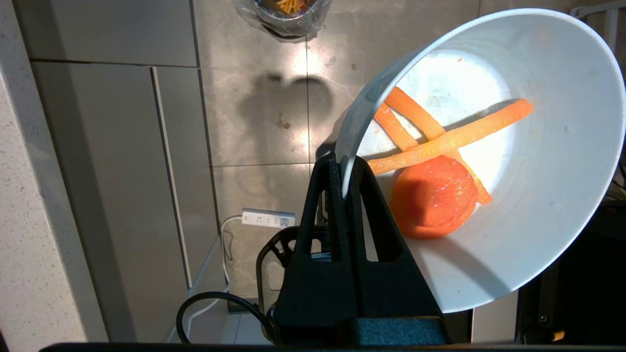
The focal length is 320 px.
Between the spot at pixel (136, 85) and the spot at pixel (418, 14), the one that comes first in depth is the spot at pixel (136, 85).
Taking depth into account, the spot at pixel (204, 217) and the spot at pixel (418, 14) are 1001 mm apart.
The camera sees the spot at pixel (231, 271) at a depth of 1388 mm.
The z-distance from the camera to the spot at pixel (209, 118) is 1165 mm.
